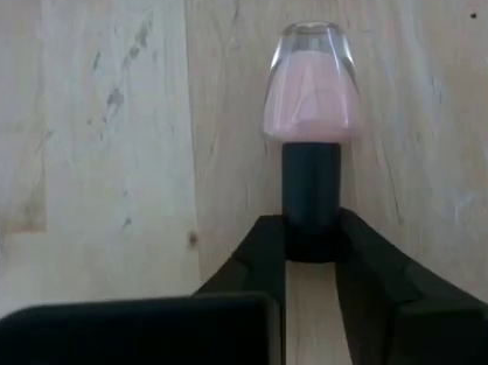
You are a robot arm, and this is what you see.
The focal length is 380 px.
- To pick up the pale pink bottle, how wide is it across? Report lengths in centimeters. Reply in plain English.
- Probably around 2.3 cm.
